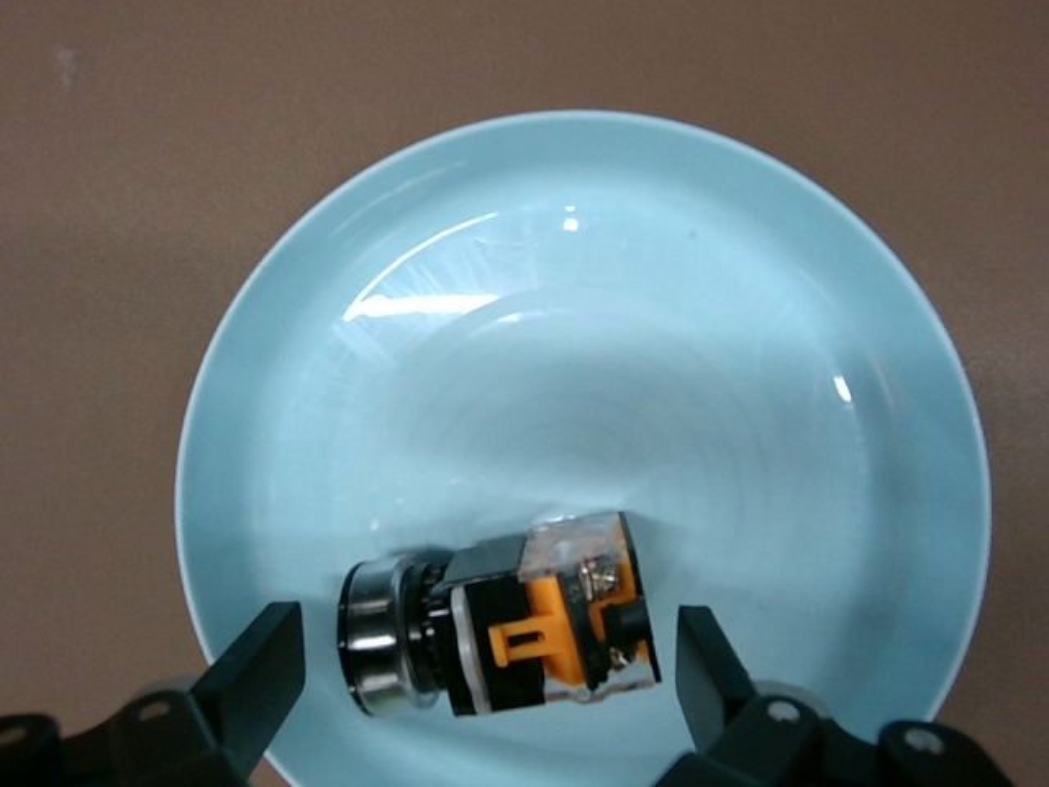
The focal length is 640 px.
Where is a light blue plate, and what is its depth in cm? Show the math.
Pixel: (574, 246)
Edges: (179, 449), (985, 449)
Size in the image = 985 - 179 = 806 px
Actual size ~ 17.9 cm
Depth = focal length * actual size / size in the image = 640 * 17.9 / 806 = 14.2 cm
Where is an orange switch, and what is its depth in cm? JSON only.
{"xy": [510, 636], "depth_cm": 13.3}
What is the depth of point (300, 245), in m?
0.14
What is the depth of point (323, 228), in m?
0.14
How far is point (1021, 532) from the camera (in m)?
0.16
